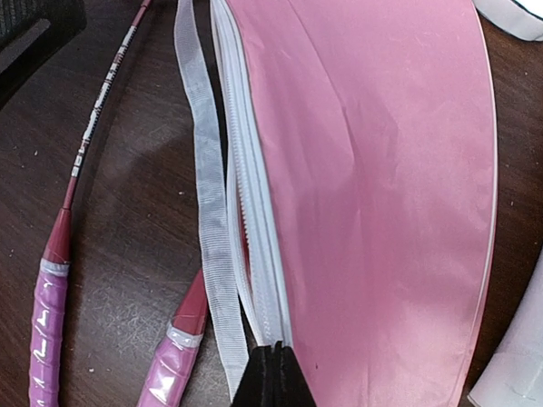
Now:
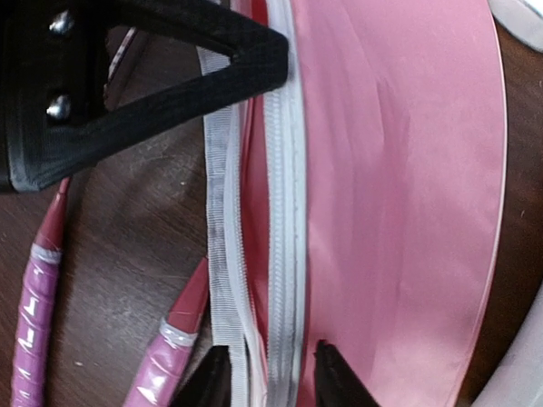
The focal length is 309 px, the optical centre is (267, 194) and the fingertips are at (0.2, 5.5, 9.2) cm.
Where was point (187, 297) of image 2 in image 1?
[190, 301]
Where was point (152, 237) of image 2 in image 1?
[154, 246]
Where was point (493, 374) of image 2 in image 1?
[490, 360]
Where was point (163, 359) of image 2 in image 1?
[172, 360]
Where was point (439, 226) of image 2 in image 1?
[431, 228]
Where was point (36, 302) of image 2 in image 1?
[48, 313]
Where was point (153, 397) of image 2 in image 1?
[164, 397]
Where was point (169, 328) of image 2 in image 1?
[175, 331]
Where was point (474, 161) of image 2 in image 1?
[463, 161]
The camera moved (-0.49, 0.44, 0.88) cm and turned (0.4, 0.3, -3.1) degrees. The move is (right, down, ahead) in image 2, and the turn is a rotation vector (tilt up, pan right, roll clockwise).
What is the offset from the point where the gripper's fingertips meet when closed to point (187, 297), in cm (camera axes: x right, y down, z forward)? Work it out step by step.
In image 1: (190, 301)
Lens distortion: small
Corrected for the turn = (190, 301) rotated by (-0.4, -0.3, 3.1) degrees = (182, 299)
Parallax in x = 182 − 187 = -5 px, too small to triangulate
Depth by eye ≈ 16.5 cm
Right of the camera ≈ -4.6 cm
Down from the camera ≈ 5.9 cm
From the fingertips = (right, down, depth) − fingertips = (-4.6, 5.9, 16.5) − (0.2, 5.5, 9.2) = (-4.8, 0.4, 7.3) cm
Is that point where the fingertips would close? no
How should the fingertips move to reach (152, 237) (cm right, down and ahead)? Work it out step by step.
In image 1: (154, 246)
Lens distortion: small
Corrected for the turn = (154, 246) rotated by (-0.4, -0.3, 3.1) degrees = (149, 242)
Parallax in y = 242 − 237 = 5 px, too small to triangulate
Depth by eye ≈ 18.9 cm
Right of the camera ≈ -7.5 cm
Down from the camera ≈ 2.8 cm
From the fingertips = (right, down, depth) − fingertips = (-7.5, 2.8, 18.9) − (0.2, 5.5, 9.2) = (-7.7, -2.7, 9.7) cm
Is that point where the fingertips would close? no
